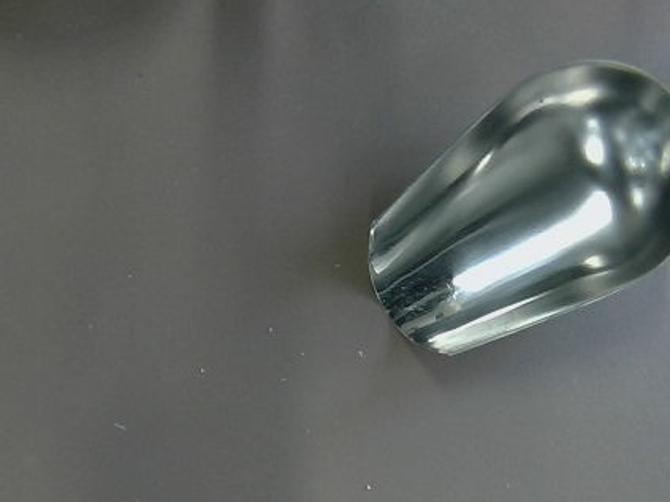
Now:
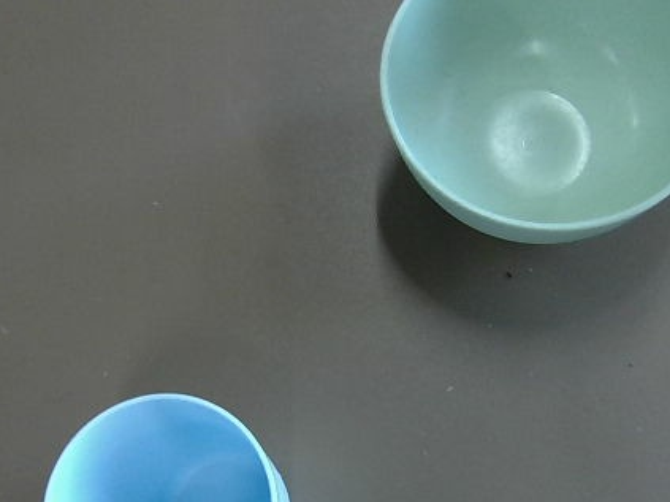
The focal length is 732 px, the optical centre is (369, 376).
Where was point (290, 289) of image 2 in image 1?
out of view
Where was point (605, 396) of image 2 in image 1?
[115, 103]
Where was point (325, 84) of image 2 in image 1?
out of view
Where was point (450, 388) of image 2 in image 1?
out of view
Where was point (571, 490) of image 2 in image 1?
[78, 185]
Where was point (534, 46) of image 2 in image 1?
out of view
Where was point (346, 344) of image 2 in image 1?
out of view
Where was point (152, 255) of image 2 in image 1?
out of view
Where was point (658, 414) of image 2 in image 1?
[159, 119]
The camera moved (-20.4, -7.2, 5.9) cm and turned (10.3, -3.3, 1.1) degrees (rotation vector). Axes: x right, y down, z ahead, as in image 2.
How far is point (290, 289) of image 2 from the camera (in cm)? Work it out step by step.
In image 1: out of view, so can't triangulate
Depth: about 33.7 cm
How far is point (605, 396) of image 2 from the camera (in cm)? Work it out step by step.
In image 1: (115, 103)
Lens distortion: small
Without the rotation = (115, 103) rotated by (-10.3, 3.3, -1.1) degrees = (169, 252)
Shift in x = 169 - 605 = -436 px
Pixels from centre = 169 - 369 = -200 px
Depth = (focal length * move right - pixels from centre * move ahead) / shift = (732 * (-20.4) - (-200) * 5.9) / (-436) = (-14932.8 - (-1180)) / (-436) = -13752.8 / (-436) = 31.5 cm
